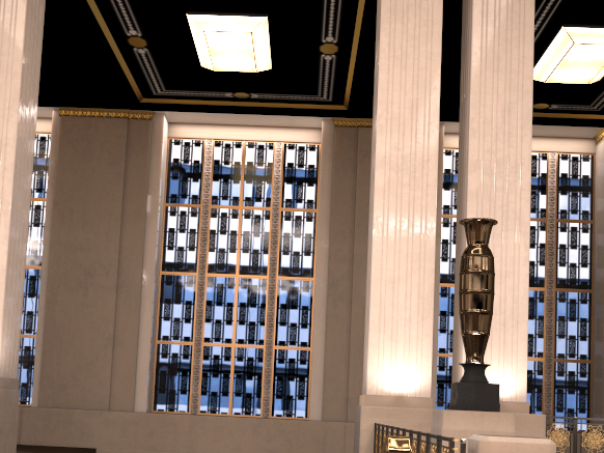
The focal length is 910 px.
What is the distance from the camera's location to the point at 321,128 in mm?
18069

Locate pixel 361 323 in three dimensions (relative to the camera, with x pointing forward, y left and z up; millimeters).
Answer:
(16697, -1092, -1791)

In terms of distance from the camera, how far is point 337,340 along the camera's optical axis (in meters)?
16.7

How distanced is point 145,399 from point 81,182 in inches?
167

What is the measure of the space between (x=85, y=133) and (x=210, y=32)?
4.74m

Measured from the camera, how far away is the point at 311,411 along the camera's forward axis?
1647 cm

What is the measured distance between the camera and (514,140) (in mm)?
10421

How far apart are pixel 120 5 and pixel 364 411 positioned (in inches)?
281

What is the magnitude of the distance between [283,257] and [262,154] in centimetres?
207

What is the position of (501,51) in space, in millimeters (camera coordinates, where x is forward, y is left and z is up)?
(10622, -2243, 1954)

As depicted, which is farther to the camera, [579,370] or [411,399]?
[579,370]

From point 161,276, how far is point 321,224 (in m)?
3.24

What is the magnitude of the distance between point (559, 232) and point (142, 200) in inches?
313

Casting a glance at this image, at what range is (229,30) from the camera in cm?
1362

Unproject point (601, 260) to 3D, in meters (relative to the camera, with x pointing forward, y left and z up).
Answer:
(17.15, -5.54, -0.65)

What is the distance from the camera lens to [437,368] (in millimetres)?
17197

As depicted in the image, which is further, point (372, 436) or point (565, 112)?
point (565, 112)

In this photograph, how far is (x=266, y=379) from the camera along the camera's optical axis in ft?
56.2

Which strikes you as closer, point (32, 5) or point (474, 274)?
point (474, 274)

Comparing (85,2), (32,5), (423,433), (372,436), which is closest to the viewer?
(423,433)

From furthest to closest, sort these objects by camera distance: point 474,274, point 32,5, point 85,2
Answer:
point 85,2
point 32,5
point 474,274

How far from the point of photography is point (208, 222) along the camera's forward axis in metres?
17.7

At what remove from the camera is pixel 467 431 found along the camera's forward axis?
27.0ft
